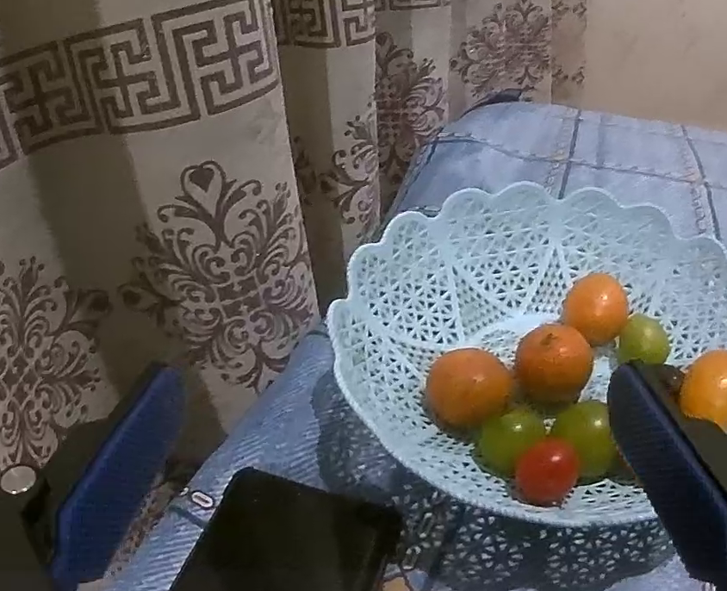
**How far off is the spot at pixel (653, 295) from whoever took this picture? [cm]**
about 27.4cm

**Find the distance between the spot at pixel (202, 253) and the camera. [cm]**
about 25.1cm

**Which of the spot at pixel (50, 394) and the spot at pixel (431, 179) is at the greater distance from the camera?**
the spot at pixel (431, 179)

**Please report the distance between the lens and the spot at pixel (147, 52). [cm]**
about 19.0cm

